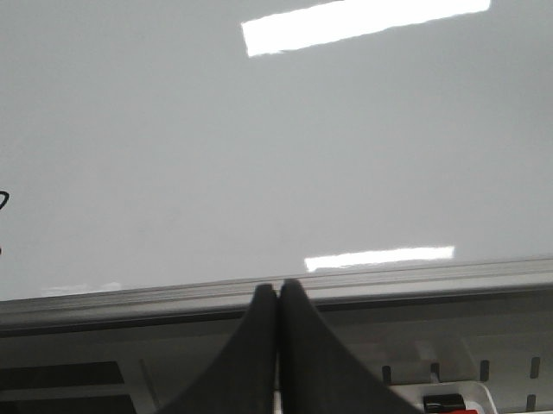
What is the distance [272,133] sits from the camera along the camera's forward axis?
30.8 cm

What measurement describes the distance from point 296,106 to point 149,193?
0.128 metres

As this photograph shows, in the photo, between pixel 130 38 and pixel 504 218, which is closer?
pixel 504 218

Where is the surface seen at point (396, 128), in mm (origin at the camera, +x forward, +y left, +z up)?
(293, -80, 48)

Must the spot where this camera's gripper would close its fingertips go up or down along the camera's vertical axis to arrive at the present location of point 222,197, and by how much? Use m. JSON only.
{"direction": "up", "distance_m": 0.032}

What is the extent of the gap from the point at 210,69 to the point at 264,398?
29.0 cm

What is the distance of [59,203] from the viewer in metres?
0.329

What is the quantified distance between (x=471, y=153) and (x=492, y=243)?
0.061 meters

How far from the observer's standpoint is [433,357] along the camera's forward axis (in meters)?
0.354

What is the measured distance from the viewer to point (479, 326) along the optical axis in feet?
1.069

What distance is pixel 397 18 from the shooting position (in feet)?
0.977

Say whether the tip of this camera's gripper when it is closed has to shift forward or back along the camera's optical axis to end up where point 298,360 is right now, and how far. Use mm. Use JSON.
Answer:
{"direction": "back", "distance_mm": 41}

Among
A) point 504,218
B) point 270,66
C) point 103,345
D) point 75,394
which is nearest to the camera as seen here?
point 504,218

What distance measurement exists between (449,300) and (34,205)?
31.3cm

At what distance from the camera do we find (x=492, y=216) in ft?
0.914

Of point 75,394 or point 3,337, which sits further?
point 75,394

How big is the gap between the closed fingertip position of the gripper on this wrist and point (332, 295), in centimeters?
17.4

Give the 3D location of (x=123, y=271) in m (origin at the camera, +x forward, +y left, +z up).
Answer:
(0.313, 0.116, -0.054)

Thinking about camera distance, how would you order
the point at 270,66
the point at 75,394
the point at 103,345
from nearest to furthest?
the point at 270,66
the point at 103,345
the point at 75,394

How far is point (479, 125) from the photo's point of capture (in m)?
0.285

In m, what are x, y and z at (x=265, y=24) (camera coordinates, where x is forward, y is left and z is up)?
(0.315, 0.011, 0.129)

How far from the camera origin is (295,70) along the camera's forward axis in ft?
1.013

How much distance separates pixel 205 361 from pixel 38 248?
163mm

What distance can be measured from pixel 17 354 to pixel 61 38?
0.263 metres

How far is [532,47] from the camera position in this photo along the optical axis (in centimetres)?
28.3

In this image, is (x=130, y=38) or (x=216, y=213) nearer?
(x=216, y=213)

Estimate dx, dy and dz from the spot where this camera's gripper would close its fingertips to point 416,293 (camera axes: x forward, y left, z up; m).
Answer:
(0.160, -0.088, -0.031)
